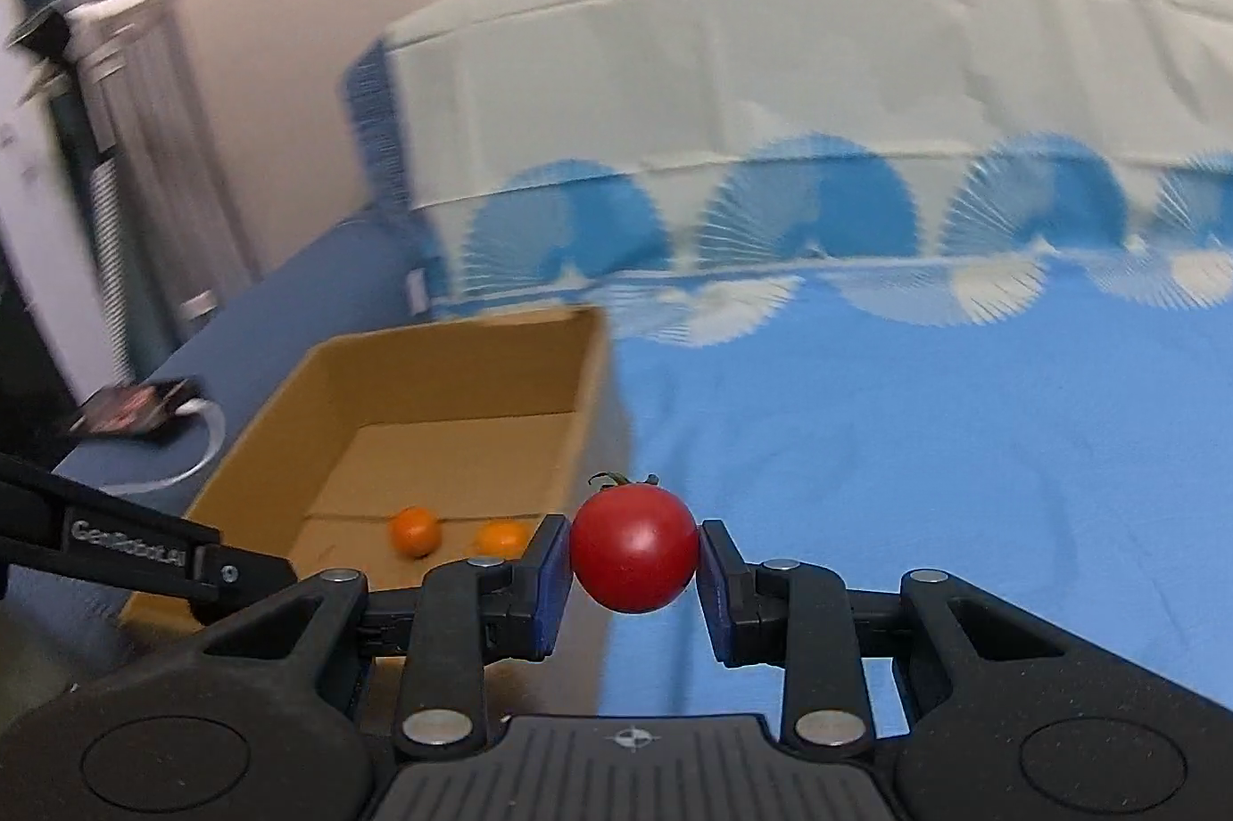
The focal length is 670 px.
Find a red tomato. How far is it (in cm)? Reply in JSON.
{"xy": [633, 542], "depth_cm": 12.6}
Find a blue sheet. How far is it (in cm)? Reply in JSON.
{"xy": [1144, 473], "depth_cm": 40.2}
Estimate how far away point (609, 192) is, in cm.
76.2
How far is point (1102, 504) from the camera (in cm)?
39.6
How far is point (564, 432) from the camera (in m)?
0.565
